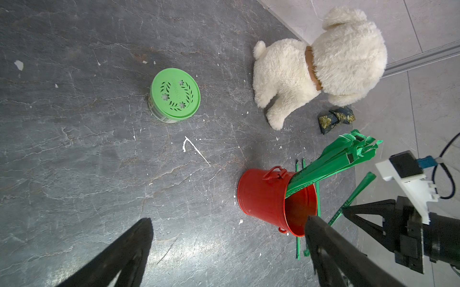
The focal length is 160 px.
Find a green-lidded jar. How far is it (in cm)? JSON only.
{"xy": [175, 99], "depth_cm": 22.0}
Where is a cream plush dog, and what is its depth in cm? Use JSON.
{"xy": [341, 66], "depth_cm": 26.9}
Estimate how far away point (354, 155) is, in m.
0.177
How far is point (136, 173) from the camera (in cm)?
22.9
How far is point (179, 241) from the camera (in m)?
0.253
